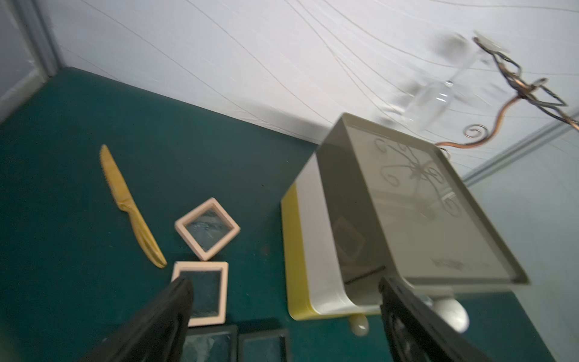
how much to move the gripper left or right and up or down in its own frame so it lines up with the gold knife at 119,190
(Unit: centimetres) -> Left by 25.0 centimeters and down by 6.5 centimeters.
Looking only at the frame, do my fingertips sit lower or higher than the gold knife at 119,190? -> Lower.
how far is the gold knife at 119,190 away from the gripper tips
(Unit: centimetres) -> Roughly 32.5 centimeters.
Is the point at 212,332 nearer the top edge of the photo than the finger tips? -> No.
